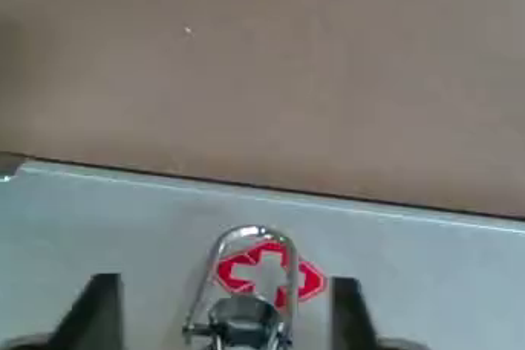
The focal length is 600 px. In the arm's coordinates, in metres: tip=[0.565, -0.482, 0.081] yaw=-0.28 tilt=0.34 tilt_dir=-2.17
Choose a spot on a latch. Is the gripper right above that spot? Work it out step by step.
Latch: at (241, 324)
Where the gripper would land: (226, 303)
Gap right in the image ≈ 0.006 m
Gap up in the image ≈ 0.009 m, ignoring height (the point only appears below the landing spot because of the viewpoint)
Image right, in the arm's axes = (cos(yaw), sin(yaw)) = (cos(-0.28), sin(-0.28)) = (0.961, -0.276)
Image up, in the arm's axes = (-sin(yaw), cos(yaw)) = (0.276, 0.961)
Move = gap right * image right + gap up * image up = 0.006 * (0.961, -0.276) + 0.009 * (0.276, 0.961) = (0.008, 0.007) m
Target = tip + move = (0.565, -0.482) + (0.008, 0.007) = (0.573, -0.475) m
Length of the move = sqrt(0.008^2 + 0.007^2) = 0.011 m
Lined up (within 0.02 m)? 0.011 < 0.02, so yes
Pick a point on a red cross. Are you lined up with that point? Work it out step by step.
Red cross: at (267, 275)
Where the gripper would land: (226, 303)
Gap right in the image ≈ 0.008 m
Gap up in the image ≈ -0.007 m, ignoring height (the point only appears above the landing spot because of the viewpoint)
Image right, in the arm's axes = (cos(yaw), sin(yaw)) = (cos(-0.28), sin(-0.28)) = (0.961, -0.276)
Image up, in the arm's axes = (-sin(yaw), cos(yaw)) = (0.276, 0.961)
Move = gap right * image right + gap up * image up = 0.008 * (0.961, -0.276) + (-0.007) * (0.276, 0.961) = (0.006, -0.009) m
Target = tip + move = (0.565, -0.482) + (0.006, -0.009) = (0.571, -0.491) m
Length of the move = sqrt(0.006^2 + (-0.009)^2) = 0.011 m
Lined up (within 0.02 m)? 0.011 < 0.02, so yes
